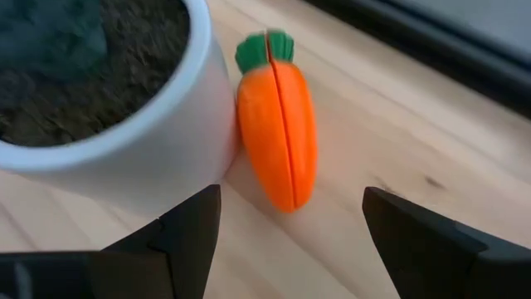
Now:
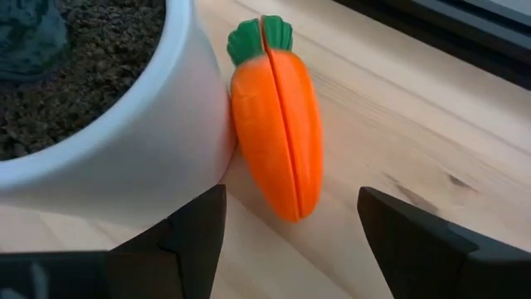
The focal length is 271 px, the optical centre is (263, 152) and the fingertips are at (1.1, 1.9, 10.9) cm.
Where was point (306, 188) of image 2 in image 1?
[301, 182]
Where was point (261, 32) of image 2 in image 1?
[267, 45]
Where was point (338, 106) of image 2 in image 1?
[331, 113]
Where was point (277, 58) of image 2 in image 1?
[280, 68]
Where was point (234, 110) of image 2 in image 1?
[240, 113]
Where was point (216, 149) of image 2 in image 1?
[222, 147]
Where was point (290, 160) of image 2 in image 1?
[288, 158]
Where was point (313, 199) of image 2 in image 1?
[307, 192]
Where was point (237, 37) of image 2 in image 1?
[245, 49]
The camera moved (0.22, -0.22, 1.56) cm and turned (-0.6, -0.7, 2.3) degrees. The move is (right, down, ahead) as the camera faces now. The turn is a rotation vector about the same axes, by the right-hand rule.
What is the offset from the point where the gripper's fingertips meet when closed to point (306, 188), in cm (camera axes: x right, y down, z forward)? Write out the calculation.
Match in image 1: (301, 182)
Lens distortion: small
With the camera's turn undone = (301, 182) rotated by (0.6, 0.7, -2.3) degrees = (305, 178)
Shift in y = 178 − 188 = -10 px
Pixels from centre = 178 − 152 = 26 px
Depth = (focal length × move down − pixels from centre × move ahead) / shift = (271 × (-0.22) − 26 × 1.56) / (-10) = (-59.62 − 40.56) / (-10) = -100.18 / (-10) = 10.0 cm
Right of the camera = (x − centre x) × depth / focal length = (306 − 263) × 10.0 / 271 = 1.6 cm
Down from the camera = (y − centre y) × depth / focal length = (188 − 152) × 10.0 / 271 = 1.3 cm
Offset = (right, down, depth) − fingertips = (1.6, 1.3, 10.0) − (1.1, 1.9, 10.9) = (0.5, -0.6, -0.9) cm
Is that point where the fingertips would close? yes
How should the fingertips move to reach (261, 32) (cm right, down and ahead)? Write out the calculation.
Match in image 1: (267, 45)
Lens distortion: small
With the camera's turn undone = (267, 45) rotated by (0.6, 0.7, -2.3) degrees = (266, 42)
Shift in y = 42 − 32 = 10 px
Pixels from centre = 42 − 152 = -110 px
Depth = (focal length × move down − pixels from centre × move ahead) / shift = (271 × (-0.22) − (-110) × 1.56) / 10 = (-59.62 − (-171.6)) / 10 = 111.98 / 10 = 11.2 cm
Right of the camera = (x − centre x) × depth / focal length = (261 − 263) × 11.2 / 271 = -0.1 cm
Down from the camera = (y − centre y) × depth / focal length = (32 − 152) × 11.2 / 271 = -5.0 cm
Offset = (right, down, depth) − fingertips = (-0.1, -5.0, 11.2) − (1.1, 1.9, 10.9) = (-1.2, -6.9, 0.3) cm
Is that point where the fingertips would close? no
